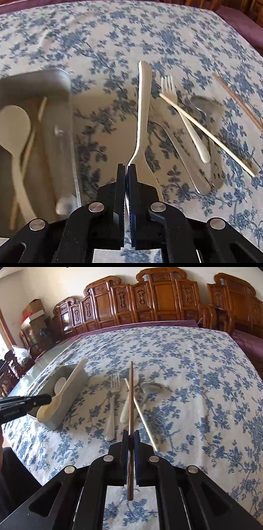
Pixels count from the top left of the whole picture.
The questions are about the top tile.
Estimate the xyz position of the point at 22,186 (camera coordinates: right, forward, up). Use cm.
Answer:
(-11.8, 17.7, -6.2)

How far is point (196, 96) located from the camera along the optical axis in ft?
1.02

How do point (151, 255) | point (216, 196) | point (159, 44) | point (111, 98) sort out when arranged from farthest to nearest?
point (159, 44) → point (111, 98) → point (216, 196) → point (151, 255)

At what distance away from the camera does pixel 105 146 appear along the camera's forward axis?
242 millimetres

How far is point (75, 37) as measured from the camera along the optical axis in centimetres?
38.2

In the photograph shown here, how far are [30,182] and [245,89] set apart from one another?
427 mm

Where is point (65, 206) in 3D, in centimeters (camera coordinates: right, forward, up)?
(-7.3, 19.3, -8.5)

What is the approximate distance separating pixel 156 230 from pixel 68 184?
0.16 m

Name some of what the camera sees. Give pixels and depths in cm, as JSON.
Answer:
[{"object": "cream spoon", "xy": [11, 129], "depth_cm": 21.4}, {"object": "metal fork", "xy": [188, 125], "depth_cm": 26.7}, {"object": "brown chopstick", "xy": [261, 128], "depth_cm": 29.4}, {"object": "pale chopstick", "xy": [208, 134], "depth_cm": 26.0}, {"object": "metal spoon", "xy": [207, 106], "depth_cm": 30.3}, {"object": "cream plastic utensil", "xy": [144, 116], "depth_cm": 16.3}]

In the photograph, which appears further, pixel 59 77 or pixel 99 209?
pixel 59 77

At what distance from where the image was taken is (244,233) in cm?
19.1

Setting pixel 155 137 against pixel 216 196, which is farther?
pixel 155 137

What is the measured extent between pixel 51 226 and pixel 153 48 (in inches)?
15.39

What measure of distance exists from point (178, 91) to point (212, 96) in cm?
6.8

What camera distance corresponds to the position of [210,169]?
0.785 ft

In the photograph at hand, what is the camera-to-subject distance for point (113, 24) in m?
0.43

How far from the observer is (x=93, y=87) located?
0.975 ft

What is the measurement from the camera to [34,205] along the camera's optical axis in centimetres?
18.7
